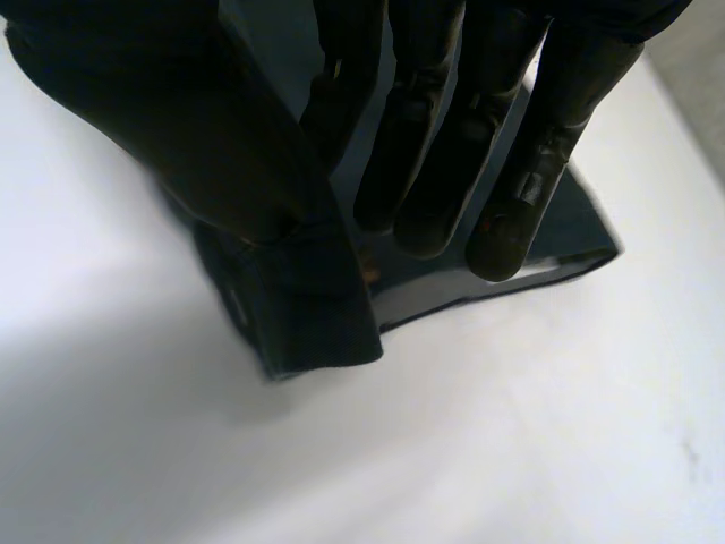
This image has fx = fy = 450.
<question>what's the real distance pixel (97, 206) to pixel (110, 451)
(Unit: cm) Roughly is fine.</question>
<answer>11 cm.</answer>
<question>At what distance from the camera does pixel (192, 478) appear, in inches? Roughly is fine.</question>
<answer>7 in.</answer>
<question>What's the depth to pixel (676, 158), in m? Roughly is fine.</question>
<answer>0.57 m.</answer>
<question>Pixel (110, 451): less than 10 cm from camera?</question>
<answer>No.</answer>
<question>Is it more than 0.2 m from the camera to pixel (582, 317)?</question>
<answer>Yes.</answer>
